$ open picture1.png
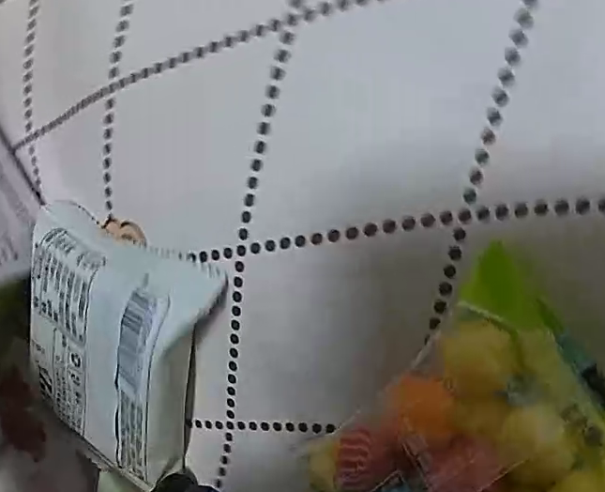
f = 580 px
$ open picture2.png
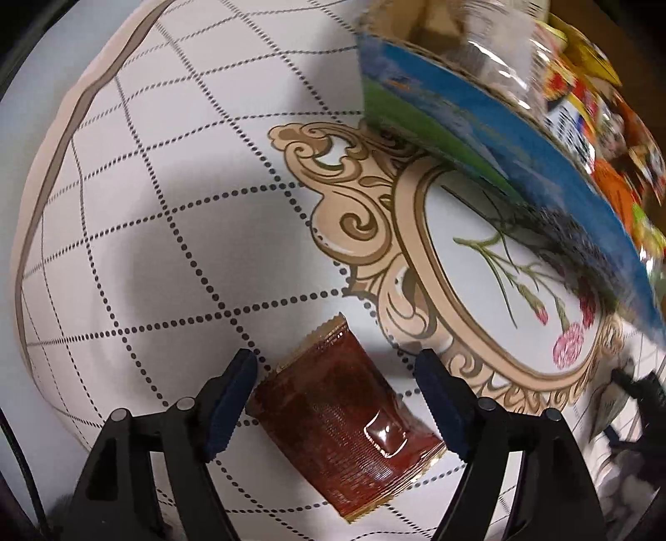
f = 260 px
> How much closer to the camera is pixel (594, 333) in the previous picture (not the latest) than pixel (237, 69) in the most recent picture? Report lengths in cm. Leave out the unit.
2.5
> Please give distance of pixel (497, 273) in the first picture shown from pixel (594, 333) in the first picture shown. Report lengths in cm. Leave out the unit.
2.6
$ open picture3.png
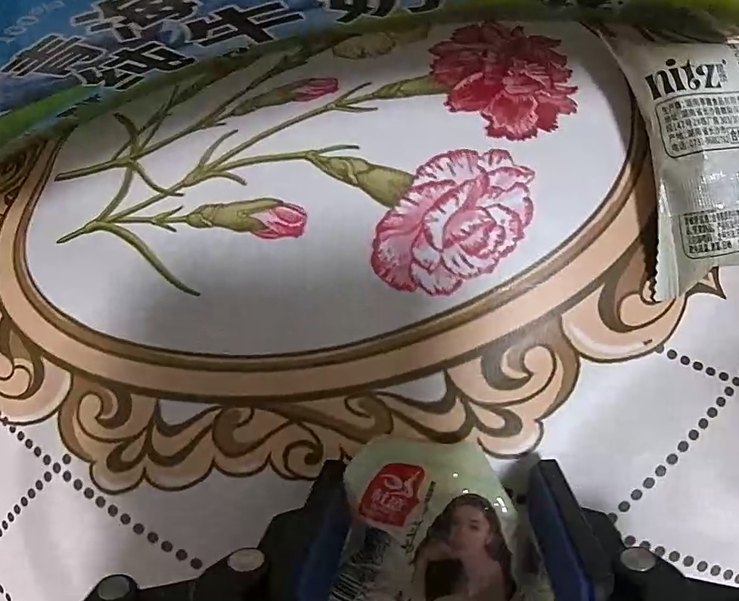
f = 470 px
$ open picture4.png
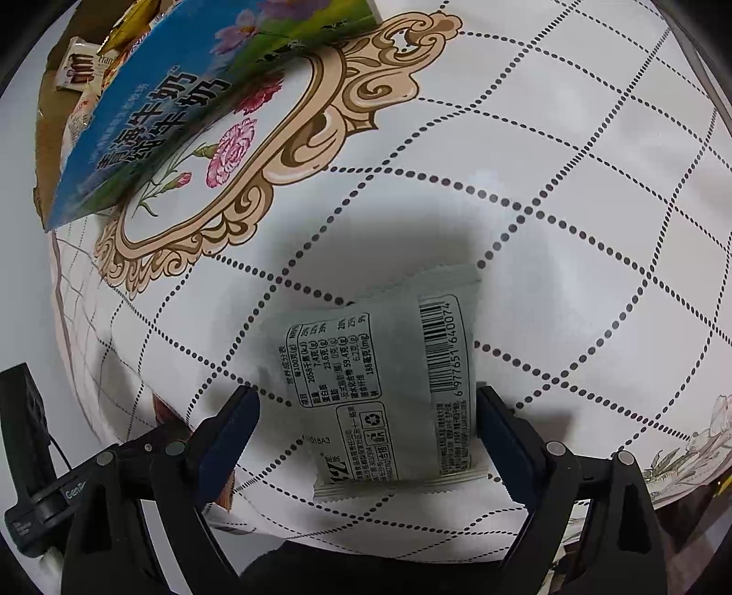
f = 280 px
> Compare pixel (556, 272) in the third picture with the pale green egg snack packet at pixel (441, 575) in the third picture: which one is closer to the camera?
pale green egg snack packet at pixel (441, 575) in the third picture
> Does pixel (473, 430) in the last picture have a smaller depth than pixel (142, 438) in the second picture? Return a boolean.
false
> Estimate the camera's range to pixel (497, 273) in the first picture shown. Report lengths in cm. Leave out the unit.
12.7
